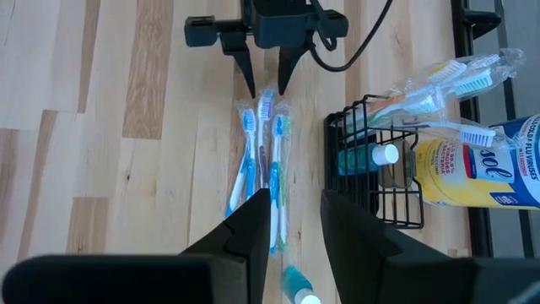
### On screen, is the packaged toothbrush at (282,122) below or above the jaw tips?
above

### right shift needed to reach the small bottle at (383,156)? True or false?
true

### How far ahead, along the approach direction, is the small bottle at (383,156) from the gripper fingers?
19.5 centimetres

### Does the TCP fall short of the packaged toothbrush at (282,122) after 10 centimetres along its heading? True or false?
true

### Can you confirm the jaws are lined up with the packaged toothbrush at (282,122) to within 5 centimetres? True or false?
true

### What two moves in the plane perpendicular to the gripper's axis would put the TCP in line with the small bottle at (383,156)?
11.8 centimetres to the right, 5.8 centimetres down

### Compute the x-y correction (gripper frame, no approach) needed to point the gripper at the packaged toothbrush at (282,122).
0.5 centimetres to the right, 3.5 centimetres down

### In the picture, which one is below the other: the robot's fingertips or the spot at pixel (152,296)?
the spot at pixel (152,296)

